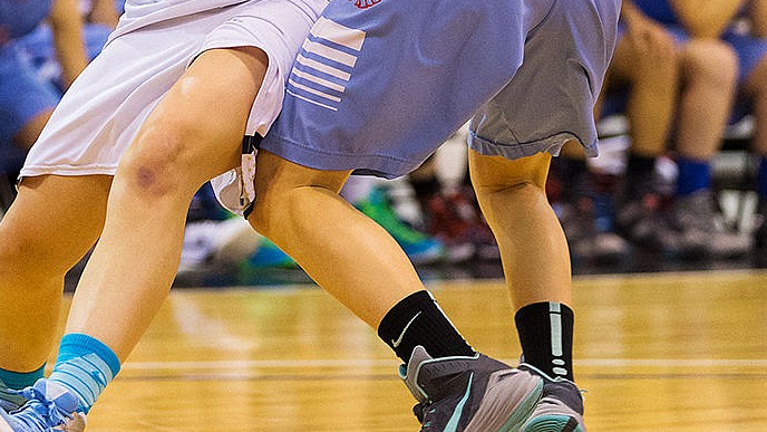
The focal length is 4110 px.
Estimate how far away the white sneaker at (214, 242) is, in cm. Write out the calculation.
Edge pixels: (181, 252), (260, 239)
Actual span across the line of sight ~ 25.5 cm
Span in the image = sqrt((260 - 181)**2 + (252 - 239)**2) = 80 px
Distance = focal length * actual span / span in the image = 4110 * 25.5 / 80 = 1310.1 cm
